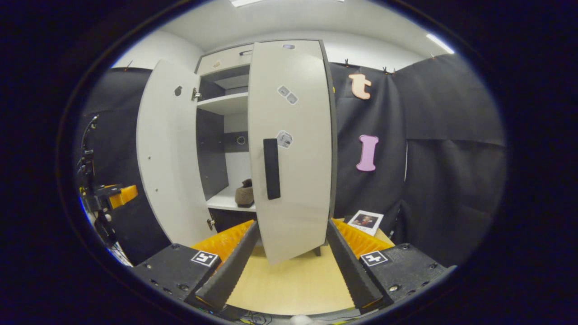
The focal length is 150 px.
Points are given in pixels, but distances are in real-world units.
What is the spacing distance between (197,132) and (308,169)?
1.428ft

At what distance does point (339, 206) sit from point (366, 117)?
2.624 feet

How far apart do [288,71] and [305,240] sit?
625 mm

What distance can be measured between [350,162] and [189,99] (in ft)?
3.38

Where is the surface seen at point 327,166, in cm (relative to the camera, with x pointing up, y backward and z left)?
(-0.2, -43.8, -11.7)

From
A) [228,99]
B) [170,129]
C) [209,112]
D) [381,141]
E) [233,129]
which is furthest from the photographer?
[381,141]

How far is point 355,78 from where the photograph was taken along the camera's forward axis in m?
0.88

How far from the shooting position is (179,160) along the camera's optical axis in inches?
13.88

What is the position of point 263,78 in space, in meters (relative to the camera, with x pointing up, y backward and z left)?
(0.254, -0.303, 0.067)

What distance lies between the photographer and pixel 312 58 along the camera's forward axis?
354mm

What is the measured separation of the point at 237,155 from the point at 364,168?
2.839 ft

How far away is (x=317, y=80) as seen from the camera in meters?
0.37

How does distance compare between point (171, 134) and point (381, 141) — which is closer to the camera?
point (171, 134)

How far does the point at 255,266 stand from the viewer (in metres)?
0.47

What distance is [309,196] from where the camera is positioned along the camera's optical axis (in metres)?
0.42

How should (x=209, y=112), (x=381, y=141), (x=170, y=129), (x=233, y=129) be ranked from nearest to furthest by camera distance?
(x=170, y=129) → (x=209, y=112) → (x=233, y=129) → (x=381, y=141)

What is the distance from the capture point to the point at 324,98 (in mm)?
393

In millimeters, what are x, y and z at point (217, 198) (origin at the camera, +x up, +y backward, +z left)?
(-161, -557, 316)

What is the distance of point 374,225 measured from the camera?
2.062 ft

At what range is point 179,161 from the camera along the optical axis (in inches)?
13.93

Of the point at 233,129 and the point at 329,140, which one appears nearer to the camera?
the point at 329,140

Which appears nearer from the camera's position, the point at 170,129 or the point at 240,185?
the point at 170,129

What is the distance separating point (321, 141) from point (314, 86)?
0.652 feet
